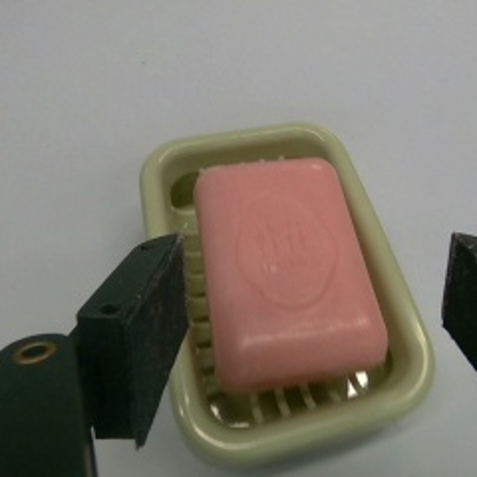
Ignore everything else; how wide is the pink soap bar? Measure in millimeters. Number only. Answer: 50
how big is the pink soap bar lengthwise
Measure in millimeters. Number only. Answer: 76
